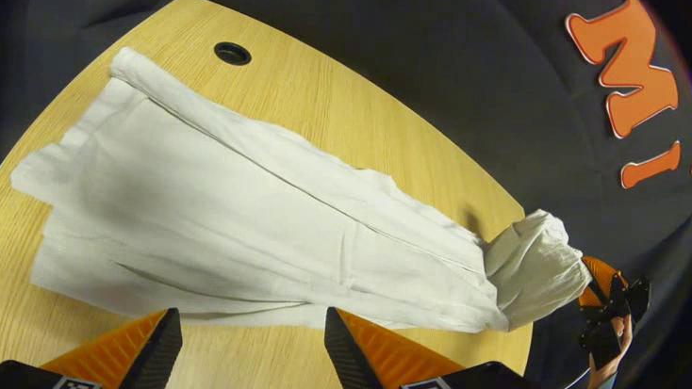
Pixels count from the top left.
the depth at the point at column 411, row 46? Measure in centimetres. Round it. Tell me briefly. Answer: 46 cm, roughly.
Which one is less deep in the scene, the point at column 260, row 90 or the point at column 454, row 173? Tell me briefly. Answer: The point at column 260, row 90, it seems.
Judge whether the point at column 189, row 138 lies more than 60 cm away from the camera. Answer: no
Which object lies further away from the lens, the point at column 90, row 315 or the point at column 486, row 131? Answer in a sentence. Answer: I'd go with the point at column 486, row 131.
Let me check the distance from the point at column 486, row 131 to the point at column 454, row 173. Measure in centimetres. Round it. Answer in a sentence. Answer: They're about 15 cm apart.
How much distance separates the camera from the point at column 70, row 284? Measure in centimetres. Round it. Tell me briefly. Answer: Roughly 14 cm from the viewpoint.
